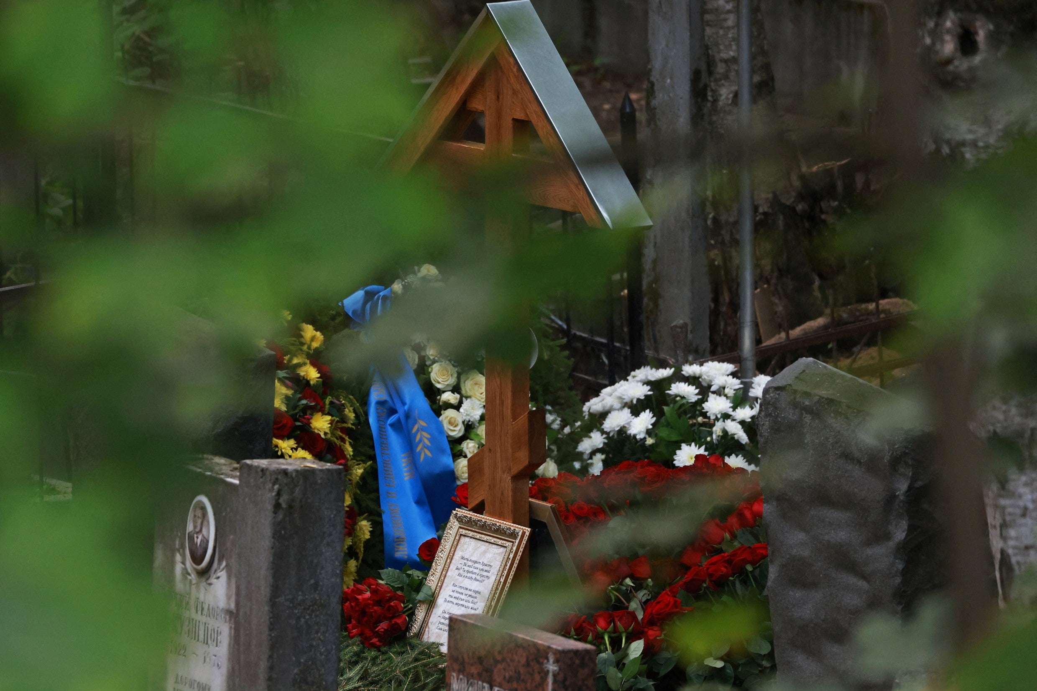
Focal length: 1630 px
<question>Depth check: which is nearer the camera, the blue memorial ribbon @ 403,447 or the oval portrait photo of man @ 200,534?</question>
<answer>The oval portrait photo of man</answer>
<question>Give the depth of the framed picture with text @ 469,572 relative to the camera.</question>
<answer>About 13.3 ft</answer>
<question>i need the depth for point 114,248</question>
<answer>About 6.8 ft</answer>
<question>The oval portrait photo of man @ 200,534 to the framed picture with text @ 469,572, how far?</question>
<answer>About 2.9 ft</answer>
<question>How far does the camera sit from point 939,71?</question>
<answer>About 6.7 ft</answer>
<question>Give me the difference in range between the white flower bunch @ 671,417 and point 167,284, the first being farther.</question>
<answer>About 8.1 ft</answer>
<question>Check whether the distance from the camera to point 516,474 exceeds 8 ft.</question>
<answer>Yes</answer>
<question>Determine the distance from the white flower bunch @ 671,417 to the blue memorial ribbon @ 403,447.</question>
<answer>About 2.5 ft</answer>
